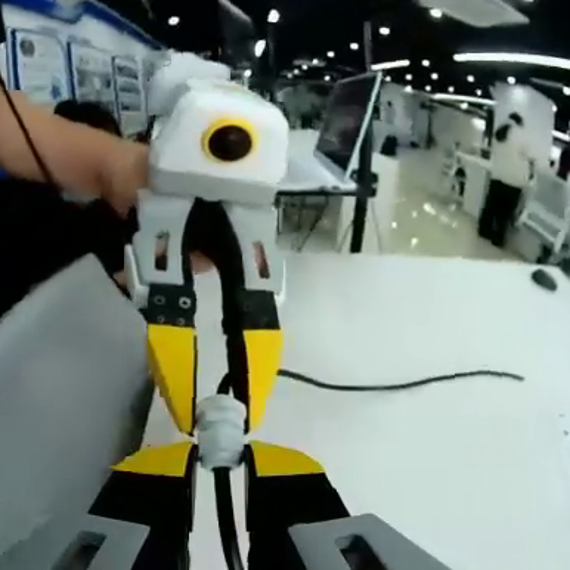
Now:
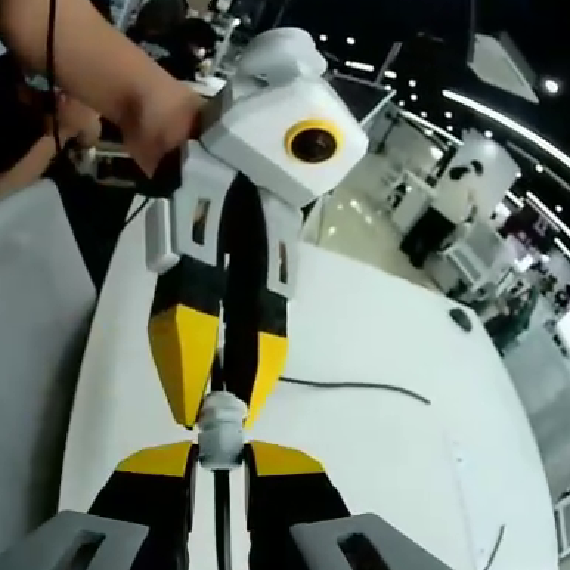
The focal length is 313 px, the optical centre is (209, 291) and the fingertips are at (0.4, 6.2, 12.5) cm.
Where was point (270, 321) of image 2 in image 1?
[256, 318]
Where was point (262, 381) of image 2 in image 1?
[257, 378]
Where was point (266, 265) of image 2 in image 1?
[242, 267]
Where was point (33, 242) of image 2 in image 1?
[85, 314]
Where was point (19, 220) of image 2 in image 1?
[65, 297]
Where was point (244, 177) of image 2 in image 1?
[200, 200]
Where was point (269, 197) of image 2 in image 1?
[232, 207]
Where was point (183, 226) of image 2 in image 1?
[146, 260]
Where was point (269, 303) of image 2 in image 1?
[251, 301]
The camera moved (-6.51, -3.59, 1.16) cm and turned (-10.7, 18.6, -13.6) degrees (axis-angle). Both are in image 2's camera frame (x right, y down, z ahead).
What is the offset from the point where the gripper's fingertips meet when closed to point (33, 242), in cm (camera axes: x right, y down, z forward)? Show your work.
Match in image 1: (85, 314)
Lens distortion: too large to triangulate
Depth by eye ≈ 26.0 cm
Right of the camera ≈ -16.6 cm
Down from the camera ≈ -4.6 cm
Offset = (right, down, depth) − fingertips = (-16.6, -4.6, 26.0) − (0.4, 6.2, 12.5) = (-17.0, -10.8, 13.5) cm
Between the fingers? no
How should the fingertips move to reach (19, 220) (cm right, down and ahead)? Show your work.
Match in image 1: (65, 297)
Lens distortion: too large to triangulate
Depth by eye ≈ 23.9 cm
Right of the camera ≈ -17.0 cm
Down from the camera ≈ -6.3 cm
Offset = (right, down, depth) − fingertips = (-17.0, -6.3, 23.9) − (0.4, 6.2, 12.5) = (-17.4, -12.5, 11.4) cm
Between the fingers? no
